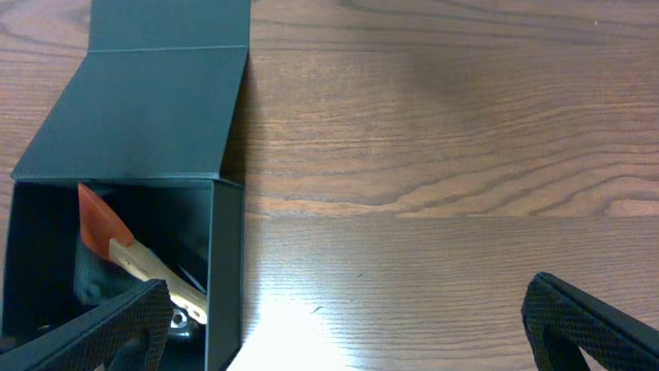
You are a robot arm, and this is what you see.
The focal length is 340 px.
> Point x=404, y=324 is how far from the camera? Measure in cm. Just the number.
36
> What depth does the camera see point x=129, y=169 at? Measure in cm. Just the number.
32
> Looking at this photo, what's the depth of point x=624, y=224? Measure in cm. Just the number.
35
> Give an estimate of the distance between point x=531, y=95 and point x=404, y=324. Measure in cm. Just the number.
29
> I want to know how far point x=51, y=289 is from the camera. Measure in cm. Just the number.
35
